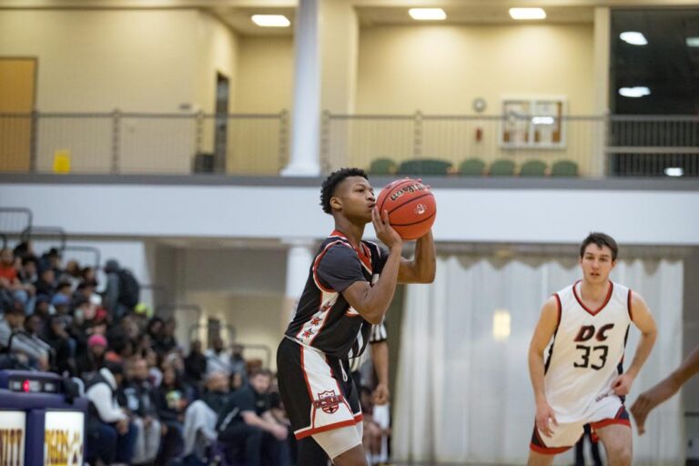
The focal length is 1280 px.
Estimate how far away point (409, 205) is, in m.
5.97
